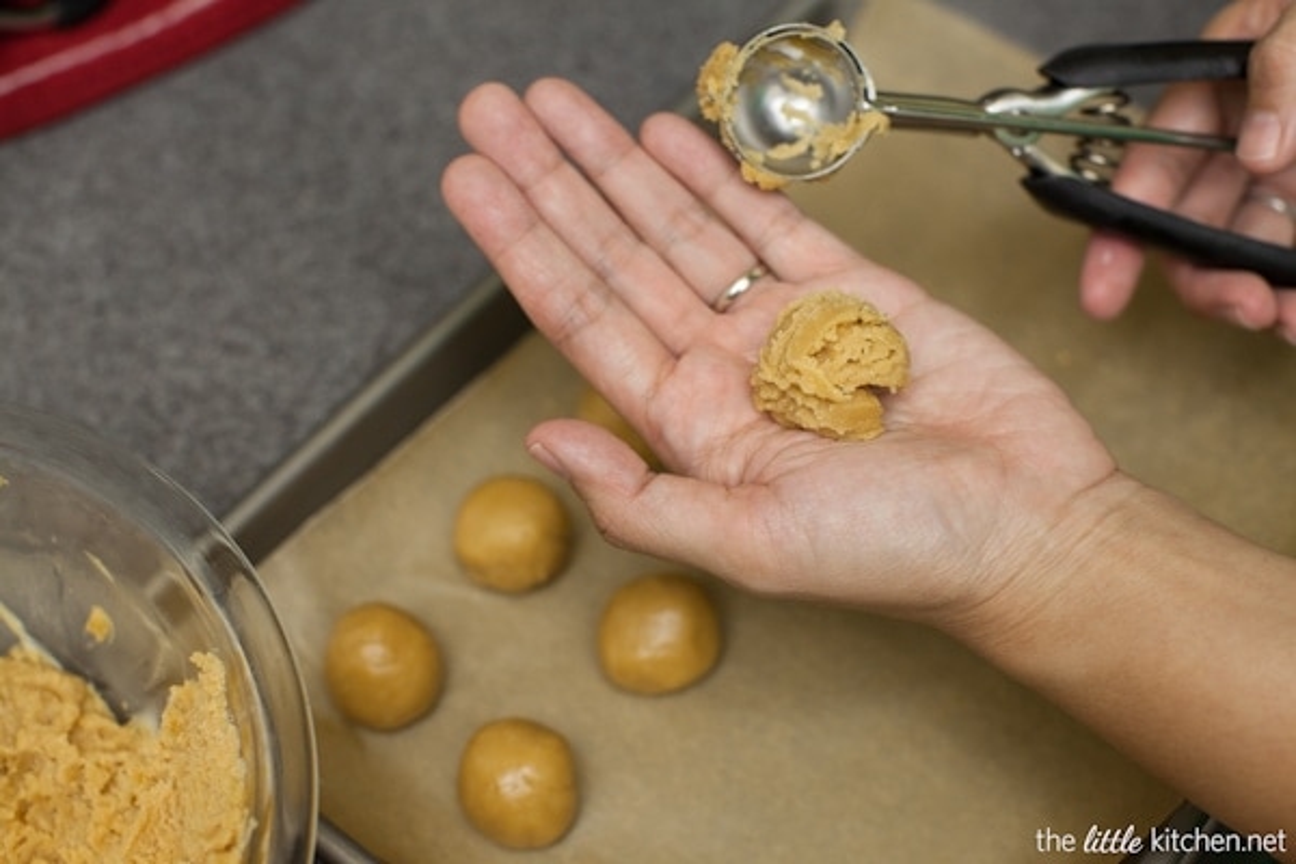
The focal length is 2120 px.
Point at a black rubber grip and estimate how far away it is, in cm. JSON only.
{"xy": [1148, 63], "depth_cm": 51.8}
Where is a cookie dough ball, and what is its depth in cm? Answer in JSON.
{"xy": [830, 366], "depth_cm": 47.8}
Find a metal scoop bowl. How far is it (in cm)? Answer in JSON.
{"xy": [798, 102], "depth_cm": 51.6}
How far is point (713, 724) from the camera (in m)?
0.52
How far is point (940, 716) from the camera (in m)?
0.52
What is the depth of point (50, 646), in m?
0.48
